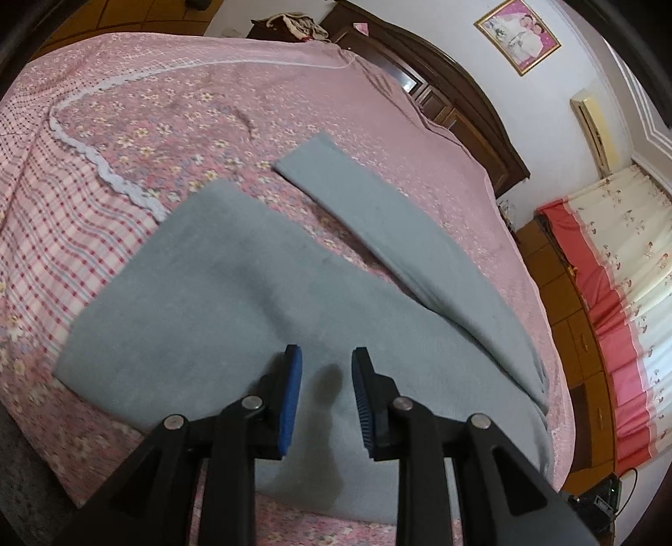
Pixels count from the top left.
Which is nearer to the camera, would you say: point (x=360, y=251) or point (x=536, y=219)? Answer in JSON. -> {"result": "point (x=360, y=251)"}
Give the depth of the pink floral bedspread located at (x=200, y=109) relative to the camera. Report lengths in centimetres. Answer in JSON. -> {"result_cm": 19.7}
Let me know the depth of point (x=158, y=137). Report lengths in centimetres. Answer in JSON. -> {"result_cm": 14.4}
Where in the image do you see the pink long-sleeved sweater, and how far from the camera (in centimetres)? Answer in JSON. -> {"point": null, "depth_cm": null}
